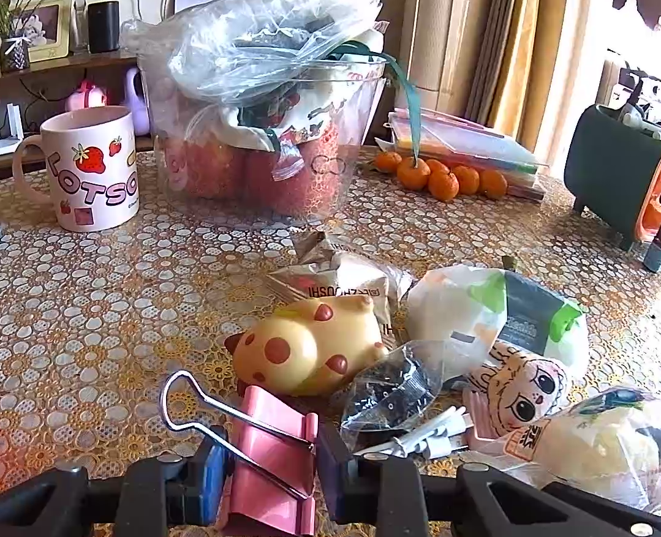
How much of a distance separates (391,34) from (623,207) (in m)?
1.514

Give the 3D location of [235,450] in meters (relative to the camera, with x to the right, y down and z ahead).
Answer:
(-0.026, 0.052, 0.121)

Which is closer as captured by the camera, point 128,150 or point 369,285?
point 369,285

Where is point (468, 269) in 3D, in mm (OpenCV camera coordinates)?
(82, -1, 263)

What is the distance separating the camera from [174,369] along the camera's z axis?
23.8cm

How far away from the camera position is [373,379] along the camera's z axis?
206 mm

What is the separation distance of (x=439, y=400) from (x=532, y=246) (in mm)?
257

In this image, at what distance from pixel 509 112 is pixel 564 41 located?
1.201 ft

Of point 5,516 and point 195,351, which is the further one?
point 195,351

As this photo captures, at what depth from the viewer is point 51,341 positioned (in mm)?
240

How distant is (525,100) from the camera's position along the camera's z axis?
1.553 m

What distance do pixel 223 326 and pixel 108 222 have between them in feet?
0.534

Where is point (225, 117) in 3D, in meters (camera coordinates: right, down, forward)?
(-0.080, -0.123, 0.349)

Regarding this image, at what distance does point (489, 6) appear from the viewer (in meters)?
1.427

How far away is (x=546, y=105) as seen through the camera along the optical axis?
1.497 metres

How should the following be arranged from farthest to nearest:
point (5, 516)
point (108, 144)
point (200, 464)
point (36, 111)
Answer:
point (36, 111), point (108, 144), point (200, 464), point (5, 516)

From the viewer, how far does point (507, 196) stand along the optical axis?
0.540 metres

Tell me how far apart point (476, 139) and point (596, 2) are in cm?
135.7

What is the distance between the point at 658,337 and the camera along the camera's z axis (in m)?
0.339

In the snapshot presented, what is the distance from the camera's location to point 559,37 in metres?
1.357

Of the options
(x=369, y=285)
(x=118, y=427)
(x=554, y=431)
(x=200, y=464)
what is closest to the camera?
(x=200, y=464)

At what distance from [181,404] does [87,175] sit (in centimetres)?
21.3

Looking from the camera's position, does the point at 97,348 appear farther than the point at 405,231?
No
